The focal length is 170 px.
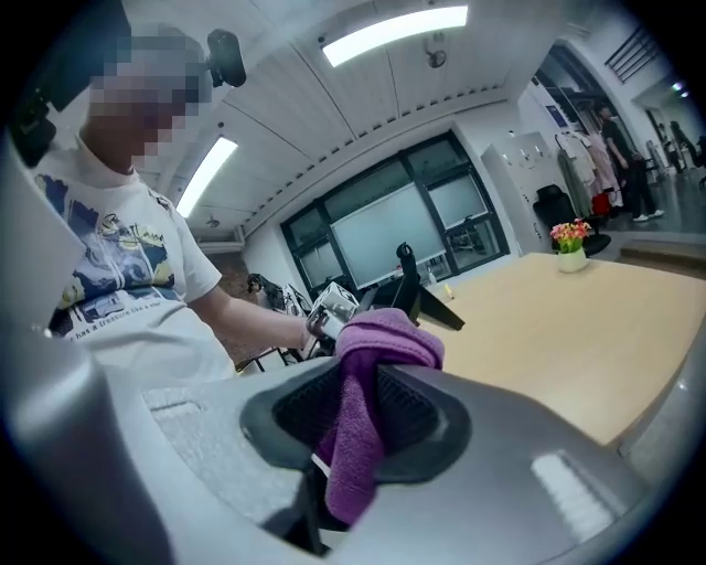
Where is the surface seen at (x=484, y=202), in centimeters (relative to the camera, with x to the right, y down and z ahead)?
(183.1, -113.3, 200.7)

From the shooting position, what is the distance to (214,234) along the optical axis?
8.411 feet

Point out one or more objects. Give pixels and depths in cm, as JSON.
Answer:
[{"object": "cloth", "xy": [368, 386], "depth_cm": 9.4}, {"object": "phone", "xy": [416, 296], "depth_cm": 16.8}]

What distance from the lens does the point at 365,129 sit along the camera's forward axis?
183.5 cm

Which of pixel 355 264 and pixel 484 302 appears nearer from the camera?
pixel 484 302

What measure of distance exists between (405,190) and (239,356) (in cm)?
374.7

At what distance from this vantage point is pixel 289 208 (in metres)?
2.630

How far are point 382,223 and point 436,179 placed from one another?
1066 mm

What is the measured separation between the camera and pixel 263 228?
282.6cm

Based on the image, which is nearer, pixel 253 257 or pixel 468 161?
pixel 468 161

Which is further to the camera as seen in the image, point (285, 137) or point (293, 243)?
point (293, 243)

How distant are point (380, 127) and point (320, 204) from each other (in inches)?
60.73

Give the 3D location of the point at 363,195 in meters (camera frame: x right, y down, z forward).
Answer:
(0.061, -1.370, 2.580)

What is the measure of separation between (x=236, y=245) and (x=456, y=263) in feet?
12.388

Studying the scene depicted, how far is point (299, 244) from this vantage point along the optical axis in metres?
3.059

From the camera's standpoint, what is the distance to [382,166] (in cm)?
235.1

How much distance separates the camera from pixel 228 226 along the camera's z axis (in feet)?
8.548

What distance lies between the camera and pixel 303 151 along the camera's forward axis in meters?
1.833
